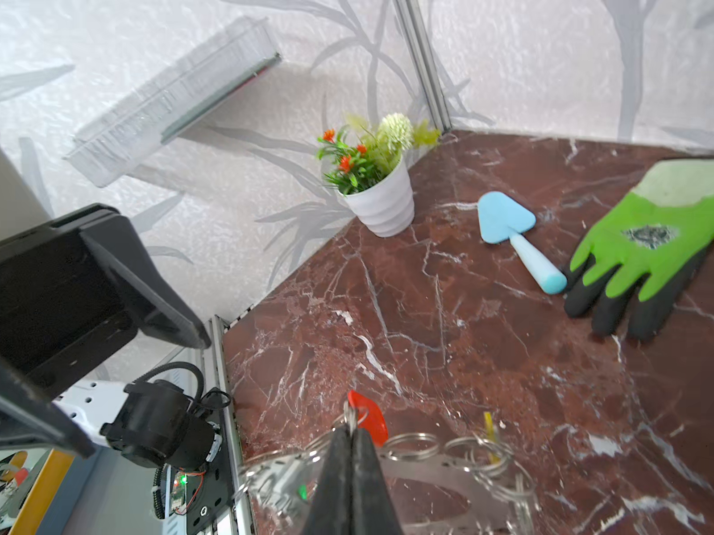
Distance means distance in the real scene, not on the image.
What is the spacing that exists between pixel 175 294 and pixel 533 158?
0.592 meters

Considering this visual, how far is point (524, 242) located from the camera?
16.17 inches

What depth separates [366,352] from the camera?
44.3 centimetres

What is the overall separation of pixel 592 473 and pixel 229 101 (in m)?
0.713

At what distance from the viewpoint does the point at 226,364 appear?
0.580 meters

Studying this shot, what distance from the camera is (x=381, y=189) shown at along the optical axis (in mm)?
502

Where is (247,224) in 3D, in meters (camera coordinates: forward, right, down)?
(0.679, -0.252, -0.090)

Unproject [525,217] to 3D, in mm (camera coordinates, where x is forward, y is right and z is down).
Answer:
(448, 243, -68)

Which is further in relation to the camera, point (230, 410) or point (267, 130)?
point (267, 130)

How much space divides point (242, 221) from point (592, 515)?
26.67 inches

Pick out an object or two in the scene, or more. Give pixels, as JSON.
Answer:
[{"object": "red key", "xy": [372, 419]}]

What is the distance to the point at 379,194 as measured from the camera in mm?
507

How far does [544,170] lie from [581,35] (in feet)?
0.578

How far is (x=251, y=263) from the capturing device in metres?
0.717

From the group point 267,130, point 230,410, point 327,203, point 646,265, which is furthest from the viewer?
point 327,203

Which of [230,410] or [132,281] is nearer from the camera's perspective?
[132,281]

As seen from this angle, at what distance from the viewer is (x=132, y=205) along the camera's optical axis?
0.566m

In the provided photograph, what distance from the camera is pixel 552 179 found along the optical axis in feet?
1.592
